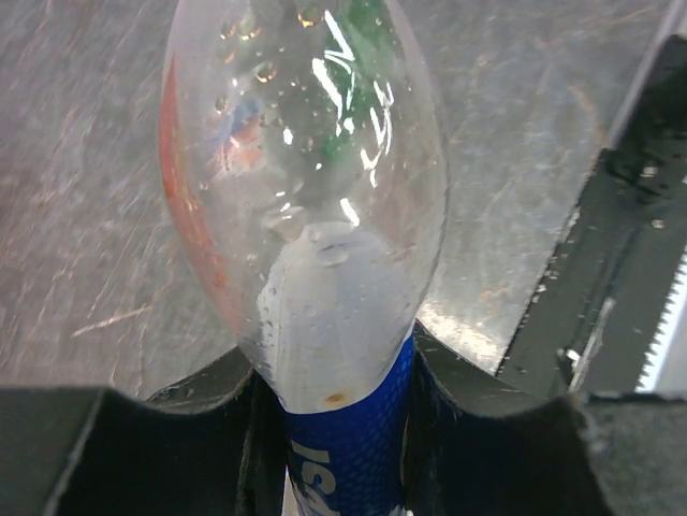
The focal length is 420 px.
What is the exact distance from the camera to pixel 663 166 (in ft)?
1.394

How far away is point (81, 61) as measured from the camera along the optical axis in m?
0.427

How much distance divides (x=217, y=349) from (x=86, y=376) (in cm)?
11.0

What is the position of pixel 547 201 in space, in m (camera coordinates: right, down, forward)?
(0.197, -0.057, 0.416)

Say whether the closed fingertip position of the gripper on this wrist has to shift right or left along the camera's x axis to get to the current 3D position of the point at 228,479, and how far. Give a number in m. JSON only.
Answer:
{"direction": "left", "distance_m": 0.017}

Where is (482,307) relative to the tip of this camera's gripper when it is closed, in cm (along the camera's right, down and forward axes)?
(12.3, 2.5, 23.5)

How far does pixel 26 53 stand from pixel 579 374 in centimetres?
62.2

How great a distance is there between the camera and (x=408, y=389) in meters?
0.104

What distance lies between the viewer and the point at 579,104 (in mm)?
447

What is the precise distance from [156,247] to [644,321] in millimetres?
455

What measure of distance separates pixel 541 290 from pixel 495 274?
0.149ft

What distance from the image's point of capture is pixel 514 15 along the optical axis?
1.553 ft

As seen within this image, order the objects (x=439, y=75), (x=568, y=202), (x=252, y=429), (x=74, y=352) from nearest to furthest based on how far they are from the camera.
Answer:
1. (x=252, y=429)
2. (x=74, y=352)
3. (x=568, y=202)
4. (x=439, y=75)

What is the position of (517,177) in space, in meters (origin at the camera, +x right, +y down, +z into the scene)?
(0.169, -0.081, 0.421)

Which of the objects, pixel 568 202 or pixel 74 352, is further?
pixel 568 202

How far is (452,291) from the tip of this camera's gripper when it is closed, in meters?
0.257

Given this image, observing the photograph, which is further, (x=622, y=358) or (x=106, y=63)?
(x=106, y=63)

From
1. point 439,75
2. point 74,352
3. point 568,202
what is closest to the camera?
point 74,352

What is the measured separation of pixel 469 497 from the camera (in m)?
0.065

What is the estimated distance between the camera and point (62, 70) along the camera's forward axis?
42.4 centimetres

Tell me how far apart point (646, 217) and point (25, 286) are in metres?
0.586

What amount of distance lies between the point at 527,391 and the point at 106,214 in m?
0.413

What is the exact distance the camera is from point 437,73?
1.465ft

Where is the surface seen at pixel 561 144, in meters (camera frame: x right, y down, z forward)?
(0.220, -0.119, 0.434)

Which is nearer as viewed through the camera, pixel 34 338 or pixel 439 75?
pixel 34 338

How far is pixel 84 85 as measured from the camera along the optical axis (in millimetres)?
421

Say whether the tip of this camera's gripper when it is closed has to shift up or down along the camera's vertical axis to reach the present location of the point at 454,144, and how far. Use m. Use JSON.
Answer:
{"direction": "up", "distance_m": 0.136}
